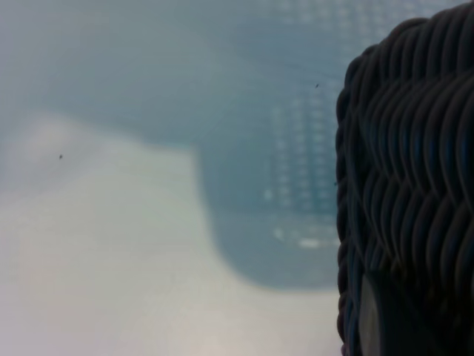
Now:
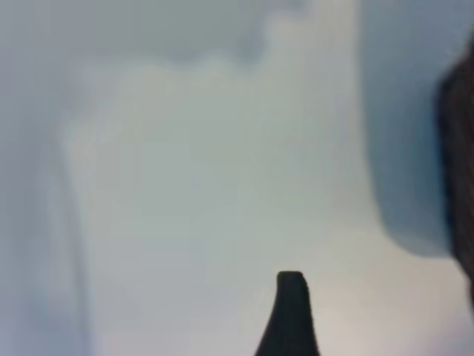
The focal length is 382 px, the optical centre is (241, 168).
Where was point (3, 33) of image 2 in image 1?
out of view
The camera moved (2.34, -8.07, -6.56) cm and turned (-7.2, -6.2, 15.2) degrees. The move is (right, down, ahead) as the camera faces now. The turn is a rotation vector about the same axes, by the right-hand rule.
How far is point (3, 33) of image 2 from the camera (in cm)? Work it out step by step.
In image 1: out of view, so can't triangulate
Depth ~ 21.2 cm
